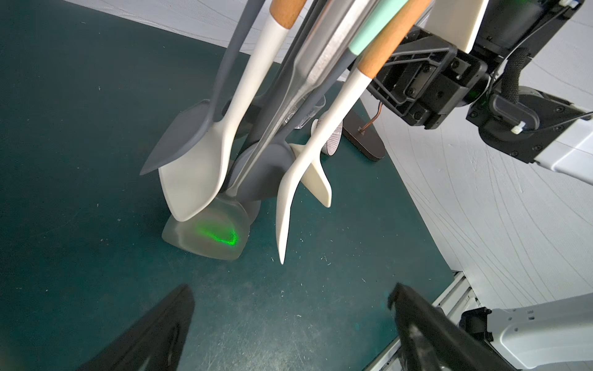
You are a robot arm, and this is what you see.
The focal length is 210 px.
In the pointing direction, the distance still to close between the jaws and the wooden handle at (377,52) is 6.8 cm.
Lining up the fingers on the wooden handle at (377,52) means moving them 4.6 cm right and 9.5 cm up.
